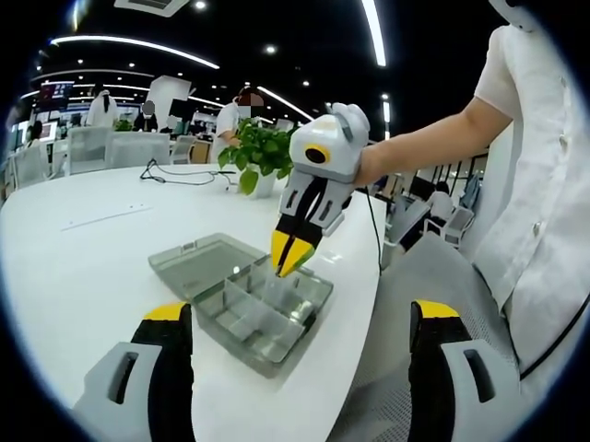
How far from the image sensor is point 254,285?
0.930ft

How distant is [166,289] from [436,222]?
255.0cm

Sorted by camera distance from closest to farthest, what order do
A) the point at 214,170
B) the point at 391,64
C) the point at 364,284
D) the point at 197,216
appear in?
the point at 364,284 < the point at 197,216 < the point at 214,170 < the point at 391,64

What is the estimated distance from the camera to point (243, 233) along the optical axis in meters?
0.446

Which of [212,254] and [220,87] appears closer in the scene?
[212,254]

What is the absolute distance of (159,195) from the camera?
0.509m

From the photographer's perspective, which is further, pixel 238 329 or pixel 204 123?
pixel 204 123

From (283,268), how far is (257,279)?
10.3cm

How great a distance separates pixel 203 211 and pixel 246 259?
27.5 centimetres

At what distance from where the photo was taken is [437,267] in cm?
25.9

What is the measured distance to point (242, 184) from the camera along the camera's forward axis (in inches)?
26.22

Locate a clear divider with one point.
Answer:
(280, 287)

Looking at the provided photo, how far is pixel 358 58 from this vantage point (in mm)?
2446

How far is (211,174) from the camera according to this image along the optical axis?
3.088 feet

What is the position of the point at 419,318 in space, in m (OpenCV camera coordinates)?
(0.064, 0.052, 0.078)

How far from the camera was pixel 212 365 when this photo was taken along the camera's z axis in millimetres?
146

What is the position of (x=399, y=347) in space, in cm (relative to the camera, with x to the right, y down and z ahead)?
(13.3, 17.0, 19.0)

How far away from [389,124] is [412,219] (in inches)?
175.97
